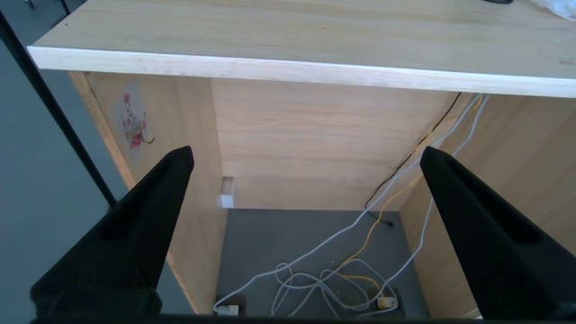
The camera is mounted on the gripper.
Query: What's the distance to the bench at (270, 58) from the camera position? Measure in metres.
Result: about 0.213 metres
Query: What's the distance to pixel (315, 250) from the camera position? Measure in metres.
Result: about 1.131 metres
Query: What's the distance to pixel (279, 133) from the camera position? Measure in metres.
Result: about 0.931 metres
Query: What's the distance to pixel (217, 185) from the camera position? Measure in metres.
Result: about 0.952 metres
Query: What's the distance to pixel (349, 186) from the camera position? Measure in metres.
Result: about 1.131 metres
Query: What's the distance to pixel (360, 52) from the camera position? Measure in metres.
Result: about 0.232 metres
